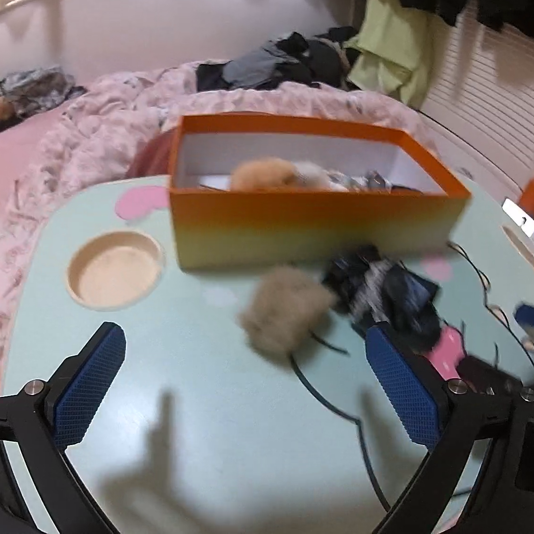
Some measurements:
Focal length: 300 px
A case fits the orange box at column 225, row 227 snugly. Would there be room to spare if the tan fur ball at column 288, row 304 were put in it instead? yes
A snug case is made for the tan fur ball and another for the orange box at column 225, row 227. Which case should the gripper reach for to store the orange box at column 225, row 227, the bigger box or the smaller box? the bigger box
